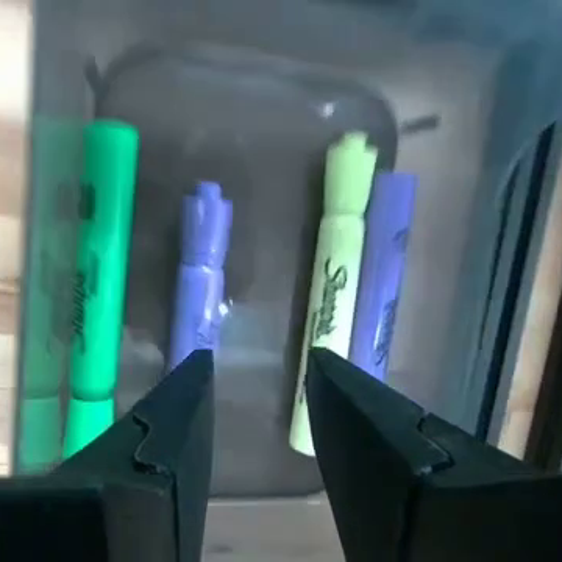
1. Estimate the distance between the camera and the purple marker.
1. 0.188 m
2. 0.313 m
1. 0.188 m
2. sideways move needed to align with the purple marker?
Left by 0.018 m
